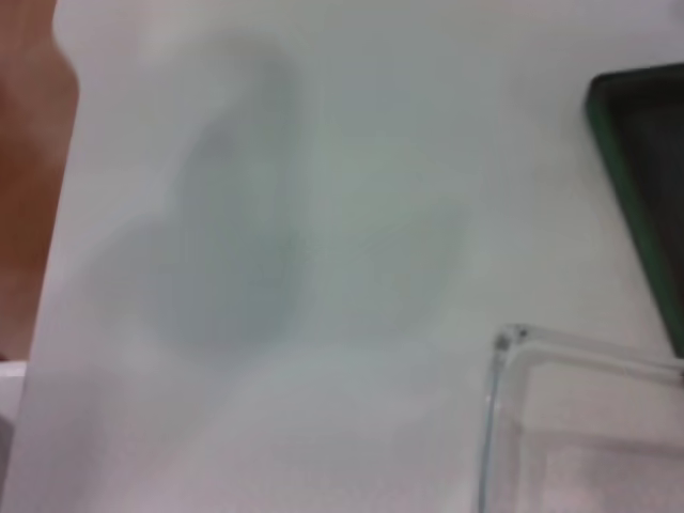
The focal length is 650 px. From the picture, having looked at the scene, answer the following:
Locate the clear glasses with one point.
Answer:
[555, 416]

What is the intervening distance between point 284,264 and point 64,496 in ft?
0.421

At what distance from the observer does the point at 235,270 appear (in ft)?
0.972

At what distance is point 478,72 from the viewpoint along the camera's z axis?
34.2 cm

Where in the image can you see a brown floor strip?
(28,193)

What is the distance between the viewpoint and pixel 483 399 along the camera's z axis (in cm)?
26.6

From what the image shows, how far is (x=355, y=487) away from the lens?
253mm

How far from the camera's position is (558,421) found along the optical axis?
261mm

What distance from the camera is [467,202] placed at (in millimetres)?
307

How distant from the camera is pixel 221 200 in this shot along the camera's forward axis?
0.313 metres

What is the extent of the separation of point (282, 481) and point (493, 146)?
0.185m

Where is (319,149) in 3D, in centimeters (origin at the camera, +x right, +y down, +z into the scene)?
(-1.5, -5.5, 32.5)

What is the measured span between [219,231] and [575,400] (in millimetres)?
173

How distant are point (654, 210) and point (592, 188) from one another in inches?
1.12

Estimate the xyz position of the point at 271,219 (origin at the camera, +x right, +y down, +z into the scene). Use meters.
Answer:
(-0.037, -0.019, 0.308)

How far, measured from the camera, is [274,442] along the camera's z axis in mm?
261

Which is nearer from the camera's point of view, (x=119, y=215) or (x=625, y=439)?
(x=625, y=439)

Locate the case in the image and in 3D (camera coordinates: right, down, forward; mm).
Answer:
[641,193], at (135, -30, 301)

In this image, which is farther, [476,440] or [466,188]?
[466,188]
